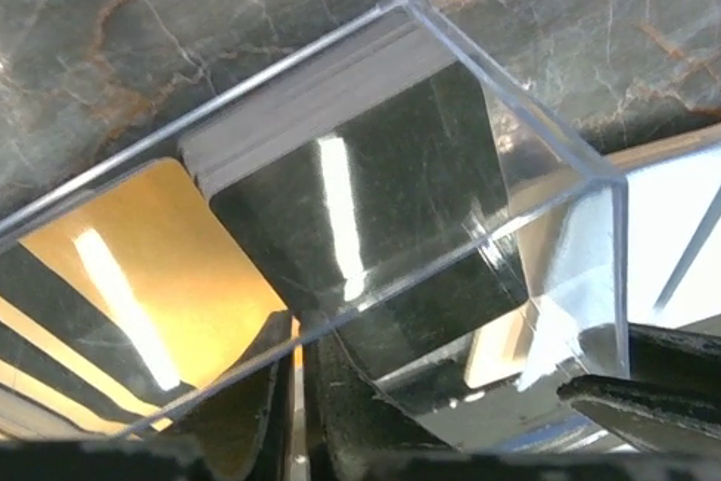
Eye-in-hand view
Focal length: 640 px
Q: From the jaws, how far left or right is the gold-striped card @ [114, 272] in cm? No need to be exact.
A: Left by 4 cm
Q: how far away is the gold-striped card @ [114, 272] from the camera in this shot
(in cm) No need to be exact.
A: 15 cm
